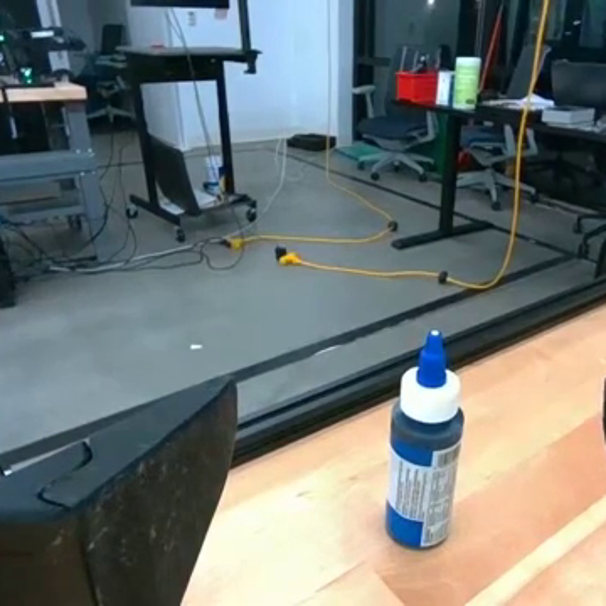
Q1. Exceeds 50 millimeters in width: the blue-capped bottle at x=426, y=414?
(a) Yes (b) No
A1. b

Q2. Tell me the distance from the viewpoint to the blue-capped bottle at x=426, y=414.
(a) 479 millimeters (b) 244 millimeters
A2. b

